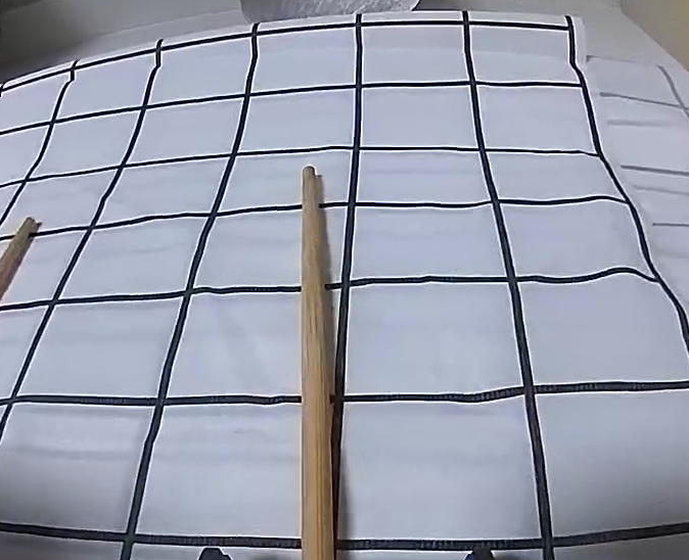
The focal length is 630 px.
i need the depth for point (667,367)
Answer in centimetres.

14.6 cm

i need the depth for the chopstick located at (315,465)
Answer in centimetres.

13.6 cm

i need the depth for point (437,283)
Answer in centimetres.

17.7 cm

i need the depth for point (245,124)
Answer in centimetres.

25.4 cm

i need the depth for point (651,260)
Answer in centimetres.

17.8 cm

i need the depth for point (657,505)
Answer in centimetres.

12.1 cm

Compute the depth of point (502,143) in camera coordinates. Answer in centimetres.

23.5 cm

